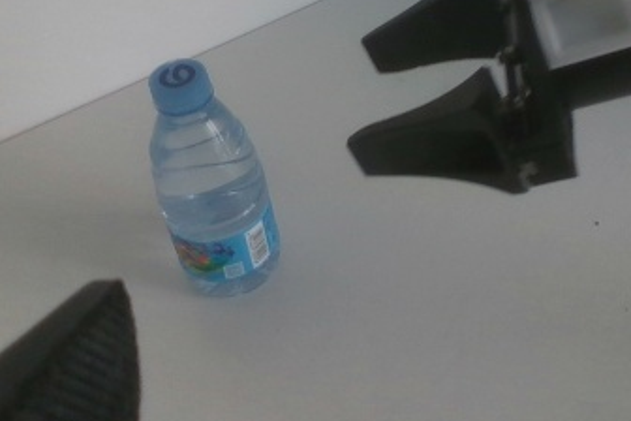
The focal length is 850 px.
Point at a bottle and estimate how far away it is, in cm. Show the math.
Location: (211, 183)
Opposite edges: (156, 194), (257, 160)
Span in the image = √((257 − 156)² + (194 − 160)²) = 107 px
Actual span ≈ 6.2 cm
Depth = focal length × actual span ÷ span in the image = 850 × 6.2 ÷ 107 = 49.3 cm
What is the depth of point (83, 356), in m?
0.10
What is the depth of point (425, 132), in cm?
34.8
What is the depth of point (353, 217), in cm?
61.3
